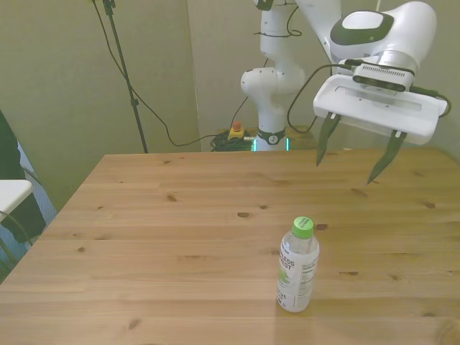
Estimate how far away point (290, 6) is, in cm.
83.0
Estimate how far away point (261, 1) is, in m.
0.804
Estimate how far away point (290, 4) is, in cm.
82.3
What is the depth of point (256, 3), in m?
0.825
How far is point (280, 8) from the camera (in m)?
0.836
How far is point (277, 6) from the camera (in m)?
0.827
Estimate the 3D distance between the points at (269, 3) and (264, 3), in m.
0.015
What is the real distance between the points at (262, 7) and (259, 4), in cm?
1.3
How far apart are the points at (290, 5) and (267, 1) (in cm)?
7.4
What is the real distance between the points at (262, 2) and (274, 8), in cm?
4.9
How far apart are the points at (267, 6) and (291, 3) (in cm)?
7.3
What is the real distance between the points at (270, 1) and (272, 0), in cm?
0.5
